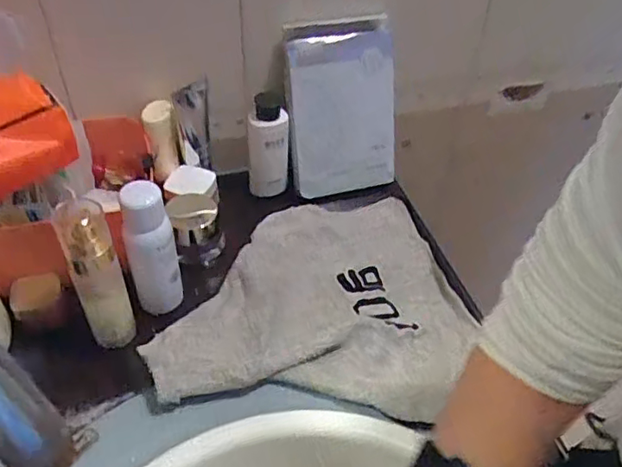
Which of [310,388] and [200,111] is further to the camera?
[200,111]

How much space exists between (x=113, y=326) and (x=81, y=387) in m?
0.080

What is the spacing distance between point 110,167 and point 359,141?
0.296m

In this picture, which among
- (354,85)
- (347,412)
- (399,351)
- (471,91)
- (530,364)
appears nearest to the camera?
(530,364)

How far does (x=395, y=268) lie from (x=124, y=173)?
1.094ft

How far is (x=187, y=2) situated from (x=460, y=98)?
39.4cm

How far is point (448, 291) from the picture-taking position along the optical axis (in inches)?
23.17

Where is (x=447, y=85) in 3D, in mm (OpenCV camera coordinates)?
(178, -193, 736)

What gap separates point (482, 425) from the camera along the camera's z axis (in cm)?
37.5

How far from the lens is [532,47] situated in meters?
0.751

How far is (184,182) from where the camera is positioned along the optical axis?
66.1 centimetres

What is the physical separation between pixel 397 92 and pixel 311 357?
0.362 m

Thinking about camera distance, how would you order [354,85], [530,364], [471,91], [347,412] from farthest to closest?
1. [471,91]
2. [354,85]
3. [347,412]
4. [530,364]

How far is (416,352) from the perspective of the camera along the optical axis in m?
0.525

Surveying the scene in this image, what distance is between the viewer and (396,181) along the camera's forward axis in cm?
72.2

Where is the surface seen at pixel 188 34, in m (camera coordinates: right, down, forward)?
(-0.132, -0.216, 0.613)

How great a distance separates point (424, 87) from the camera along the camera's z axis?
2.359ft

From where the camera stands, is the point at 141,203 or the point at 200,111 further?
the point at 200,111

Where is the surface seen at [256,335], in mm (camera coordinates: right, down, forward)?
(-48, 90, 500)

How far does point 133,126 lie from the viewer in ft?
2.069

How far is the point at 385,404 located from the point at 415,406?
26 millimetres

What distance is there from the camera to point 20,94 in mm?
475

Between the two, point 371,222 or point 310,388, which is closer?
point 310,388
